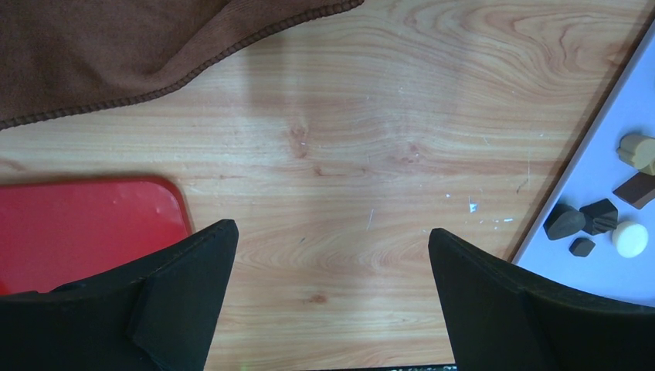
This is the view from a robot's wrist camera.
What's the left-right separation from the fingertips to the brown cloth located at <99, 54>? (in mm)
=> 152 left
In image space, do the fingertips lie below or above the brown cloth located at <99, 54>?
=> below
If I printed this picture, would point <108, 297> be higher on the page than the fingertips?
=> no
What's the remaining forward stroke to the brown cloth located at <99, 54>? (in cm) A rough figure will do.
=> 12
